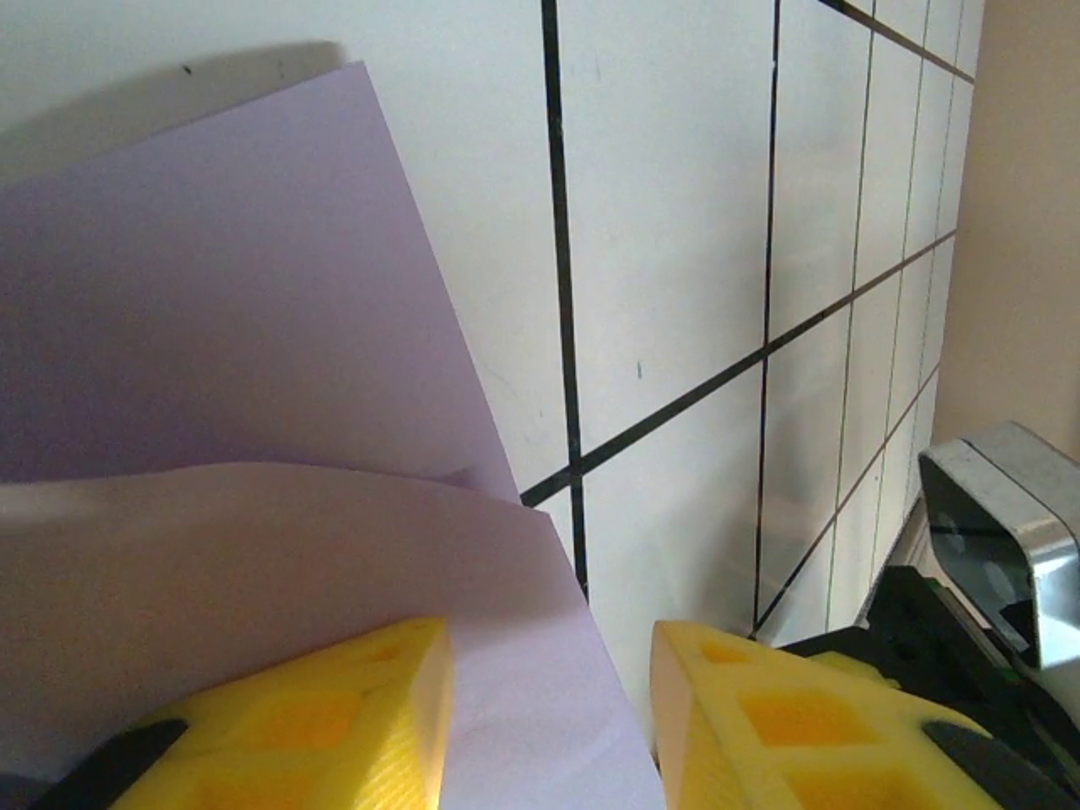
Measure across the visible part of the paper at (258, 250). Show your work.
Actual span ≈ 3.8 cm
Edges: (258, 100), (258, 459)
Span in the image = 459 - 100 = 359 px
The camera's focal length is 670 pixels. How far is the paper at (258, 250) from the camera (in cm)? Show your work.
Depth = focal length · actual span / span in the image = 670 · 3.8 / 359 = 7.1 cm
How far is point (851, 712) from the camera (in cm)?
6.7
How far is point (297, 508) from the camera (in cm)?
7.9
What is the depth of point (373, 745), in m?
0.061
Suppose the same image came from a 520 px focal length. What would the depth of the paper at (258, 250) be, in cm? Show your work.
Depth = focal length · actual span / span in the image = 520 · 3.8 / 359 = 5.5 cm
